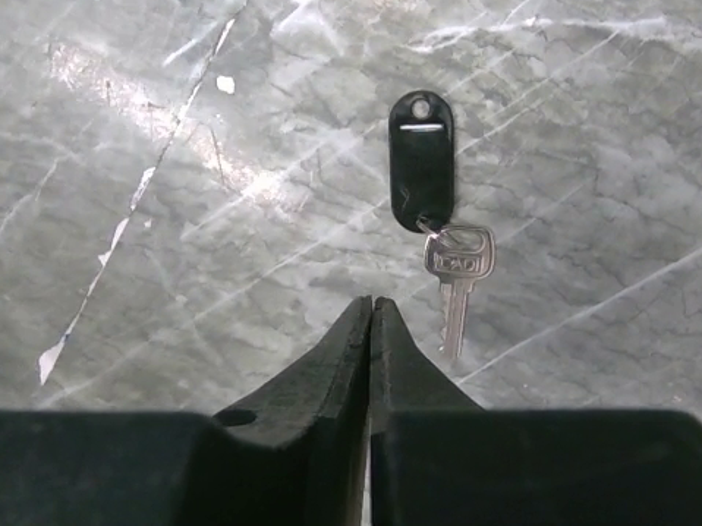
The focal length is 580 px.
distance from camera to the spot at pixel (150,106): 20.9 centimetres
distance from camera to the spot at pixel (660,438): 3.2 centimetres
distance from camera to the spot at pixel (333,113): 19.9 centimetres
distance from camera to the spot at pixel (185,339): 23.6 centimetres
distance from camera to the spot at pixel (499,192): 19.8 centimetres
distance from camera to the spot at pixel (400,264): 21.2 centimetres
